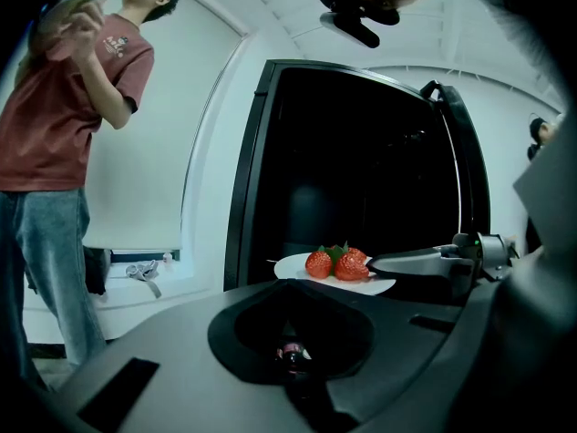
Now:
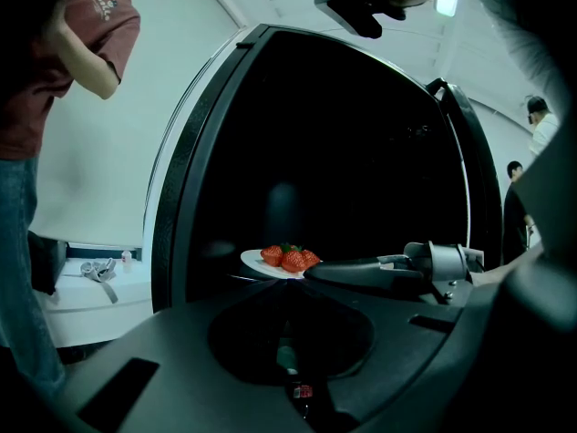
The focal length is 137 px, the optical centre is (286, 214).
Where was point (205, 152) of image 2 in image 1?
[255, 187]
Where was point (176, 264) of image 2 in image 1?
[243, 251]
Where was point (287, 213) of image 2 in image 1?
[308, 212]
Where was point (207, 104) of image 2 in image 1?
[249, 152]
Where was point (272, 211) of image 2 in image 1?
[295, 211]
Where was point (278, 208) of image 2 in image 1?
[300, 208]
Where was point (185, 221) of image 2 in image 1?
[248, 227]
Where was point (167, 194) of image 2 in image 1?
[235, 212]
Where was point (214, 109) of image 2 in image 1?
[255, 157]
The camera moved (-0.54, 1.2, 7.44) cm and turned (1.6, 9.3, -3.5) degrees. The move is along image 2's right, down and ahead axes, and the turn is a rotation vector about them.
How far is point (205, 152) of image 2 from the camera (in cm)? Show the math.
Match in image 1: (255, 187)
Lens distortion: too large to triangulate
Depth by eye ≈ 8.5 cm
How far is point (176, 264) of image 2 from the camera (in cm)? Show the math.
Match in image 1: (243, 251)
Lens distortion: too large to triangulate
Depth by eye ≈ 7.8 cm
